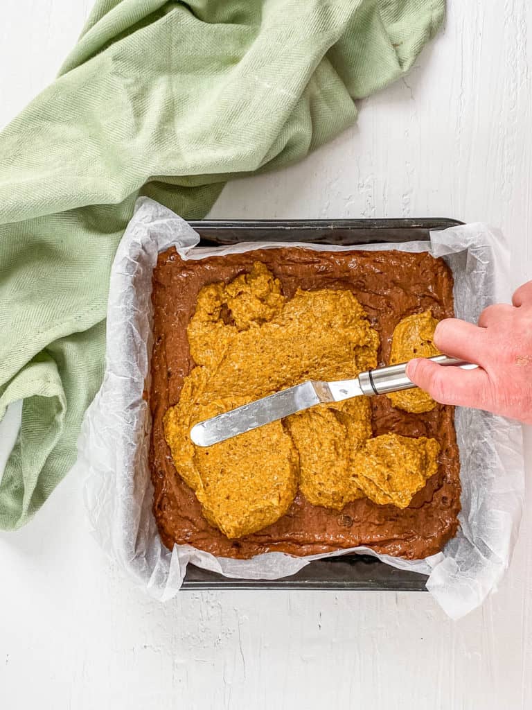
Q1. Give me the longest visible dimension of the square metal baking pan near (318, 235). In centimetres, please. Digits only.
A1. 23.2

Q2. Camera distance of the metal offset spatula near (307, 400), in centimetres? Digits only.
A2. 56.7

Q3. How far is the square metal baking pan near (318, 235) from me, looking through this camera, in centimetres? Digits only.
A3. 59.1

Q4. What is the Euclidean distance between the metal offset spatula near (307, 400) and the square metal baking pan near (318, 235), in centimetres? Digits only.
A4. 10.6

